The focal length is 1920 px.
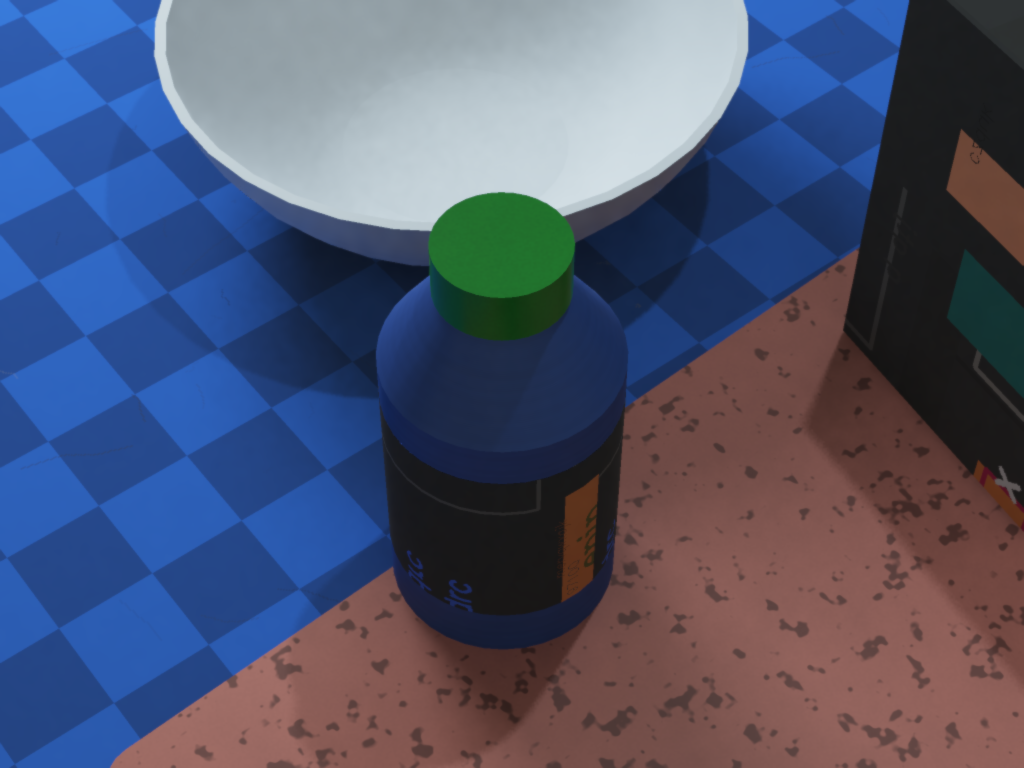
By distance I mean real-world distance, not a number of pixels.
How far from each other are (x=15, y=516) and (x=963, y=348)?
0.241 metres

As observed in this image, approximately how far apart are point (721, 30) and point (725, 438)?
4.77 inches

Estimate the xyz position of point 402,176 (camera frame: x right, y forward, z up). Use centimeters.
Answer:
(-3.2, 56.0, 6.0)

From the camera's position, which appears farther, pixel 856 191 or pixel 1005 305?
pixel 856 191

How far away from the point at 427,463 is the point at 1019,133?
0.485 feet

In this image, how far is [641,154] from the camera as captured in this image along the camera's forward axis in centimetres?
55.2

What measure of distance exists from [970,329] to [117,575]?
218 mm

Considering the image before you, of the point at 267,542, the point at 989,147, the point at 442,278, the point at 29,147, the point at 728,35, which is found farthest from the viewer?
the point at 29,147

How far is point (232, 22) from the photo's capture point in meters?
0.565

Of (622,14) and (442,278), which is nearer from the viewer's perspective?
(442,278)

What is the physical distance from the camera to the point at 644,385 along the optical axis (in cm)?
51.5

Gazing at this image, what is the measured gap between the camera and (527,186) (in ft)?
1.830

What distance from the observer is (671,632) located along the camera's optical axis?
465 millimetres

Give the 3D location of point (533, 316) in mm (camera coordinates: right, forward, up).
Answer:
(4, 391, 14)

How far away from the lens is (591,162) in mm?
563

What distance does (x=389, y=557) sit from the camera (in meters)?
0.479

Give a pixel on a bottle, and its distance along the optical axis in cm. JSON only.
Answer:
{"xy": [502, 428], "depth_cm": 40.1}

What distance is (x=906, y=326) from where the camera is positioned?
49.5cm
